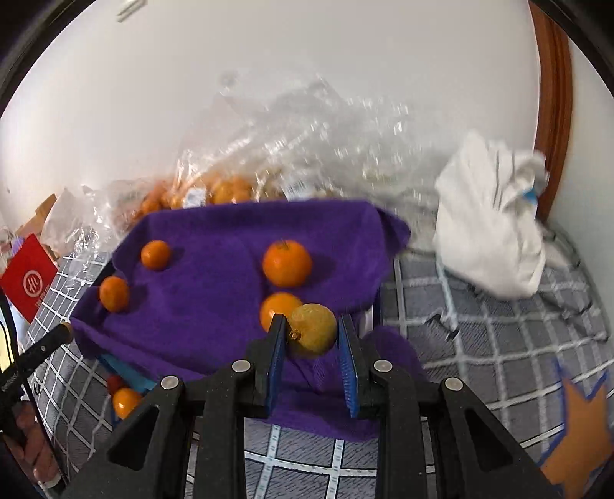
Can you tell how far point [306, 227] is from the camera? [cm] 25.9 centimetres
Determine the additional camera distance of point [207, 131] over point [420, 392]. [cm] 26.3 centimetres
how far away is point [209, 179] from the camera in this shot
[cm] 34.9 centimetres
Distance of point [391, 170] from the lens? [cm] 30.2 centimetres
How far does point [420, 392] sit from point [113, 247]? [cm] 44.8 centimetres
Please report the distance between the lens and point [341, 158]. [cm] 30.8 centimetres
